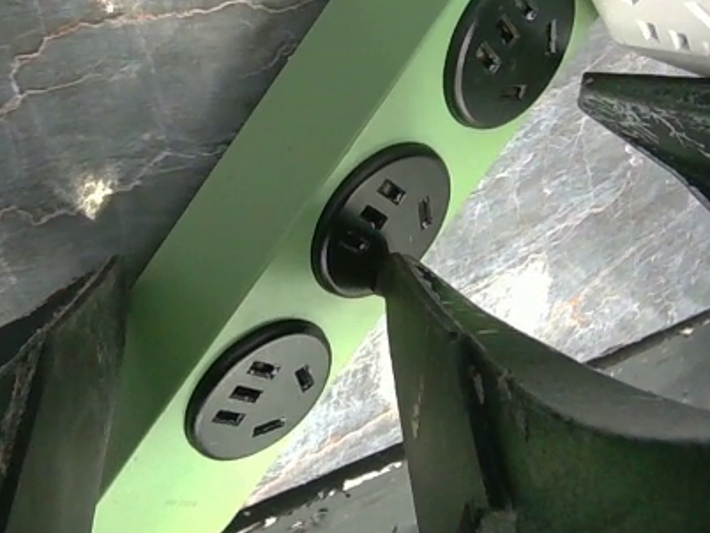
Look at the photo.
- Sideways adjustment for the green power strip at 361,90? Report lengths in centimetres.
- Estimate: 2.1cm to the right.
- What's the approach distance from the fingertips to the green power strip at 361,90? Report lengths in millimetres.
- Close to 19mm.
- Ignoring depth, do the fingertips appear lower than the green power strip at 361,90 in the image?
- Yes.
